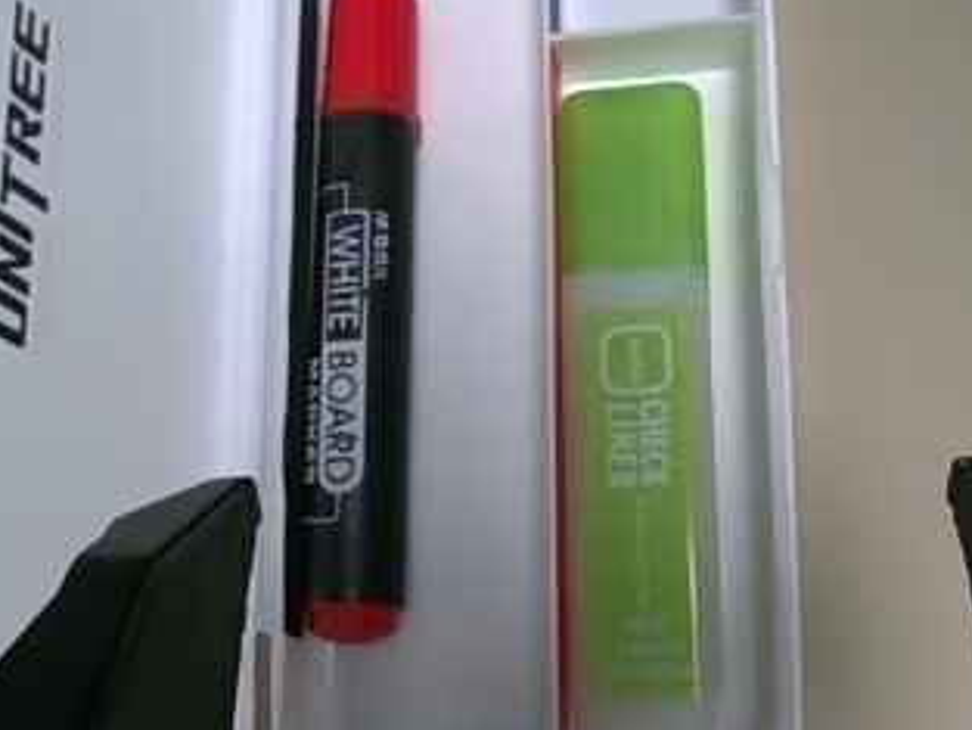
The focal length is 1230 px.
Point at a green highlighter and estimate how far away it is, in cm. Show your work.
Location: (631, 138)
Edges: (566, 411), (709, 407)
Size in the image = sqrt((709 - 566)**2 + (411 - 407)**2) = 143 px
Real size ~ 2.4 cm
Depth = focal length * real size / size in the image = 1230 * 2.4 / 143 = 20.6 cm
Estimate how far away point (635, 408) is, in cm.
20.3
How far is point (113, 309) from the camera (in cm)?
19.6
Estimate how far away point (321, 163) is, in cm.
21.9
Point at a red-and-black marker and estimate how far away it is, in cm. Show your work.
Location: (364, 215)
Edges: (311, 301), (411, 304)
Size in the image = sqrt((411 - 311)**2 + (304 - 301)**2) = 100 px
Real size ~ 1.7 cm
Depth = focal length * real size / size in the image = 1230 * 1.7 / 100 = 20.9 cm
